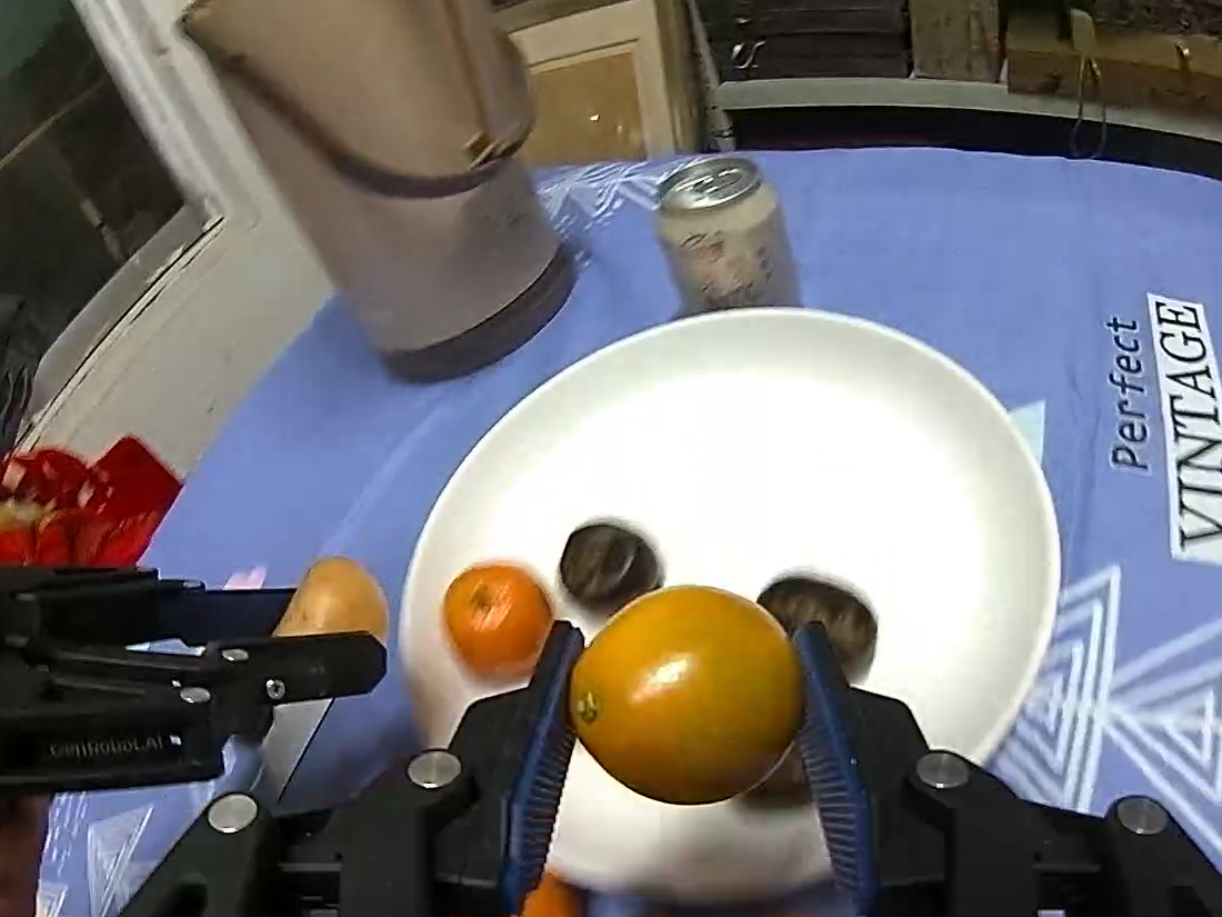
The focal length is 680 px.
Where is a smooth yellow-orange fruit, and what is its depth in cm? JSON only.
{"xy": [688, 693], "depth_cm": 9.6}
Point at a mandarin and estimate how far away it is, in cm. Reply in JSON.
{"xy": [499, 617], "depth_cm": 24.4}
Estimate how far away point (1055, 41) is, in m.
0.89
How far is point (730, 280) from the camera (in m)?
0.33
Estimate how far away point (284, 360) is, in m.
0.52
